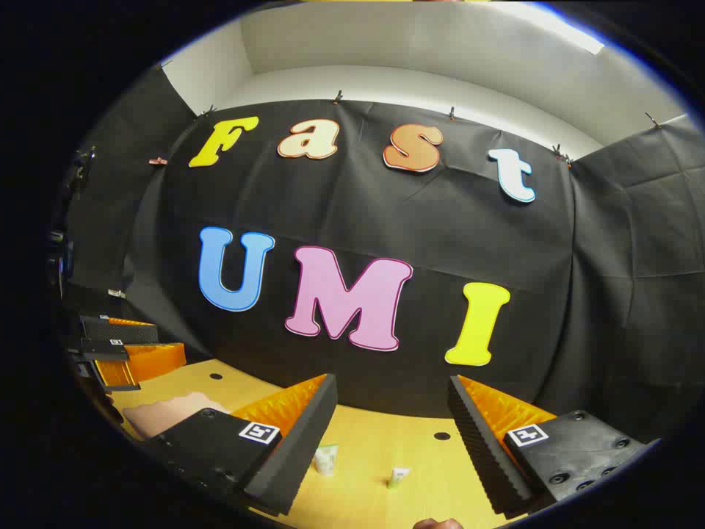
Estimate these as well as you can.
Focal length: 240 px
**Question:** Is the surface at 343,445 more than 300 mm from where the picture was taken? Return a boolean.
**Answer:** true

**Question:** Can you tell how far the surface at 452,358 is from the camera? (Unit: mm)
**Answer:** 620 mm

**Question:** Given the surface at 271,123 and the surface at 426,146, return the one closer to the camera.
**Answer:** the surface at 426,146

